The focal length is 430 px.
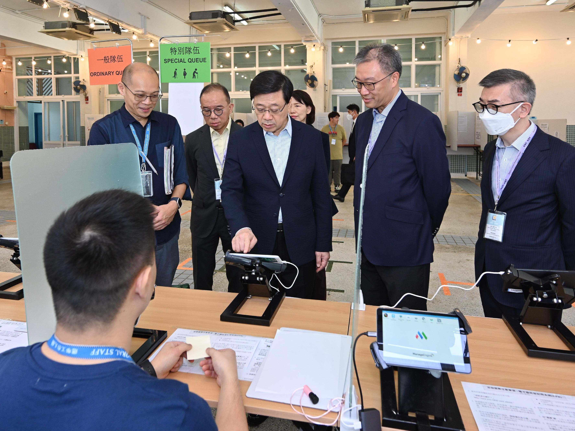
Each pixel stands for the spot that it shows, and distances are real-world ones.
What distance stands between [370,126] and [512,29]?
11.0m

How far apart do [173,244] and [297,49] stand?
1097 cm

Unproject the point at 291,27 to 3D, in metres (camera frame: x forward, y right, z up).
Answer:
(11.91, 0.10, 5.20)

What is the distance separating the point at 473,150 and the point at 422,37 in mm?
3307

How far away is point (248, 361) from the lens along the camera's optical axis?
1.32m

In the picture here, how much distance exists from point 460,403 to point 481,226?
111 centimetres

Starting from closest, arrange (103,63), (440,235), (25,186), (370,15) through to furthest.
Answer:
(25,186) < (103,63) < (440,235) < (370,15)

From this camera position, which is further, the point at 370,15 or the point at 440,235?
the point at 370,15

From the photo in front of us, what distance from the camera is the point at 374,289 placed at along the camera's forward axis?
2238mm

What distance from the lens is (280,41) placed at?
39.7 ft

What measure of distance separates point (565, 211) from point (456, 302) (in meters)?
1.97

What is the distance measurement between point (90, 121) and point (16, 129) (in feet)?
13.4

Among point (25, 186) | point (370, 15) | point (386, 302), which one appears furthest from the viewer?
point (370, 15)

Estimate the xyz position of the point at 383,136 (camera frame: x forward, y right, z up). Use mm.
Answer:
(2043, 453, 370)

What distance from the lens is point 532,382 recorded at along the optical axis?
1.23 meters

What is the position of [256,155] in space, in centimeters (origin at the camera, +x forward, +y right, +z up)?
(216, -15, 30)

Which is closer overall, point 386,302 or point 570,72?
point 386,302

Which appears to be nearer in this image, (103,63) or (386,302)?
(386,302)

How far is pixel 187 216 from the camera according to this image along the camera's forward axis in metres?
7.06

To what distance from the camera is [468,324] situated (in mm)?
1497

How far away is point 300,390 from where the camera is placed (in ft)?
3.83

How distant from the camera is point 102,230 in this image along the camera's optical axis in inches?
30.8

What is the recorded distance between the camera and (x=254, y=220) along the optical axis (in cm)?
221
